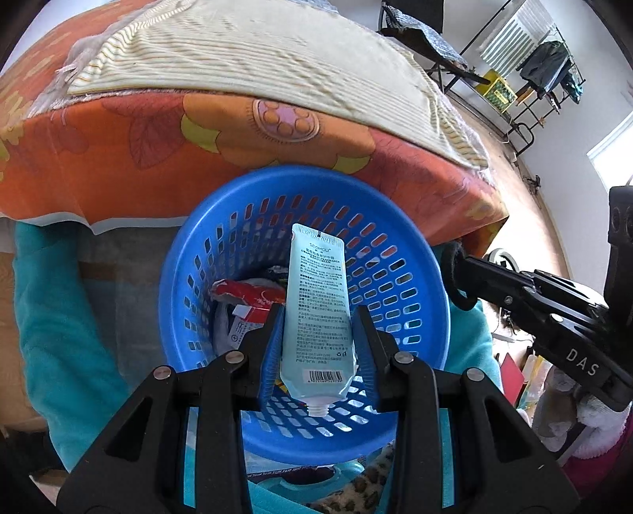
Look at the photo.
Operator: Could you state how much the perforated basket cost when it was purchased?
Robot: The price of the basket cannot be determined from the photograph.
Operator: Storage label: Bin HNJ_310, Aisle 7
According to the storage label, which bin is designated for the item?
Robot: The designated bin is HNJ_310.
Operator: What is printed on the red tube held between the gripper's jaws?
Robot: The tube is pale blue, not red; it bears small text and a barcode.
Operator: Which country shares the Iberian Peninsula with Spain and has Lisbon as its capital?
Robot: The country is Portugal.
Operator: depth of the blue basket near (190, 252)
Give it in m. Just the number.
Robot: 0.162
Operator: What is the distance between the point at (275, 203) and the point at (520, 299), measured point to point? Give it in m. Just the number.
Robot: 0.218
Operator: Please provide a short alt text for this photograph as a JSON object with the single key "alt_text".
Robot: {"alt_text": "A black gripper holds a tube over a round plastic basket beside a floral-patterned cloth."}
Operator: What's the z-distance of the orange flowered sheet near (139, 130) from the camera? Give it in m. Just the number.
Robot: 0.136
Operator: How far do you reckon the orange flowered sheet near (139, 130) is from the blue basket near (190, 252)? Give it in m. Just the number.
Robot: 0.110
